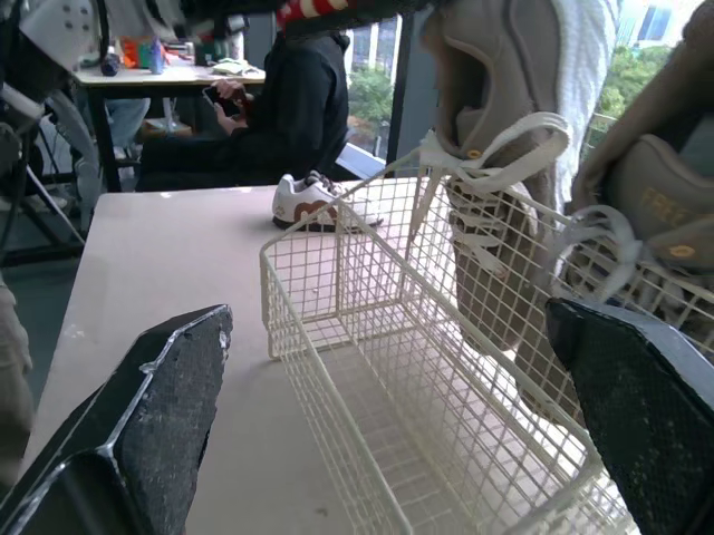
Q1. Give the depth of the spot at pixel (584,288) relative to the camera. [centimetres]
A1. approx. 22.0 centimetres

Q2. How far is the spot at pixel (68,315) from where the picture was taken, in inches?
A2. approx. 16.7 inches

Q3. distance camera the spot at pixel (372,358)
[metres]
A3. approx. 0.397 metres

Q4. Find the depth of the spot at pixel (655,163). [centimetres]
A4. approx. 19.2 centimetres

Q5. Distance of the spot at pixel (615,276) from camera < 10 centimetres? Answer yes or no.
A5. no

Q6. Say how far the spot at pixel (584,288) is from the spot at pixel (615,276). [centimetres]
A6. approx. 2.2 centimetres

